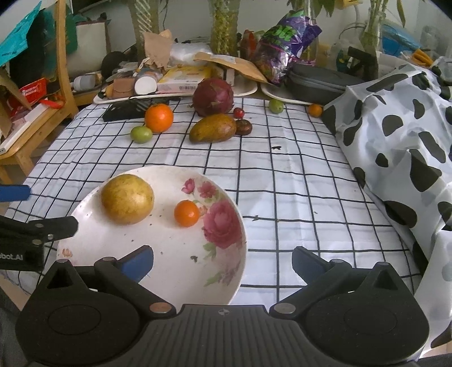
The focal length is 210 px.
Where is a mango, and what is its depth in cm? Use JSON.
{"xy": [212, 128], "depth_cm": 30.4}
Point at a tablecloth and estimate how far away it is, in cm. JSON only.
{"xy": [297, 198], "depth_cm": 25.4}
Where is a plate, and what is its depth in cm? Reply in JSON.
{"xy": [226, 271], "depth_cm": 18.3}
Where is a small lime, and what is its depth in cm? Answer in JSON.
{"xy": [141, 134], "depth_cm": 31.7}
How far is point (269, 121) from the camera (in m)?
0.37
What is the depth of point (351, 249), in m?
0.21
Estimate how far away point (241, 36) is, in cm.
68.3
